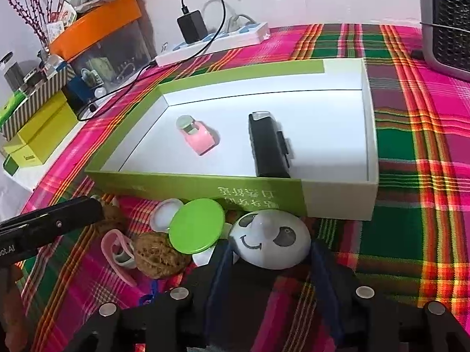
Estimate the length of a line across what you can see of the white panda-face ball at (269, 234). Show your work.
Physical size ≈ 3.0 cm
Edge pixels: (264, 268), (274, 210)
Size in the image = √((274 − 264)² + (268 − 210)²) = 59 px
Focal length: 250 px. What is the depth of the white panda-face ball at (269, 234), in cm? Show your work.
Depth = focal length × physical size ÷ size in the image = 250 × 3.0 ÷ 59 = 12.7 cm
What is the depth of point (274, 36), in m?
0.409
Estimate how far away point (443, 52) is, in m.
0.194
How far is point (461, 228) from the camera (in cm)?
11.2
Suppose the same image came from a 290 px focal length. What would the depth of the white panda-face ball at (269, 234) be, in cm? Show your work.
Depth = focal length × physical size ÷ size in the image = 290 × 3.0 ÷ 59 = 14.7 cm
